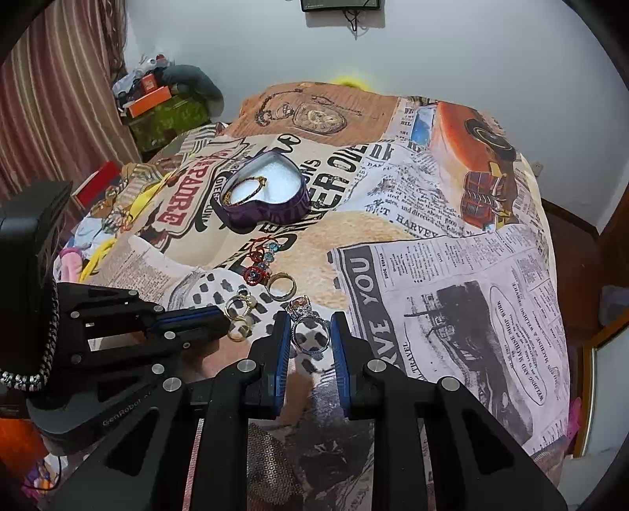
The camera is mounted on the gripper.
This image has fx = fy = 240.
Say the depth of the point at 457,341. Use a full sentence. From the look of it, the point at 457,341 is 16.4 cm from the camera.
I'd like to know the distance between the pink stone near 309,328 and the point at 381,247. Use a full sentence. A string stretched from the pink stone near 309,328 to the point at 381,247 would measure 9.9 cm.
Distance from camera to the pink stone near 309,328: does it exceed 22 cm? True or false? False.
What's the depth of the bedspread near 452,275 in this frame? Use a full sentence. The bedspread near 452,275 is at a depth of 20.2 cm.
The point at 381,247 or the point at 344,462: which one is nearer the camera? Use a full sentence. Between the point at 381,247 and the point at 344,462, the one more in the foreground is the point at 344,462.
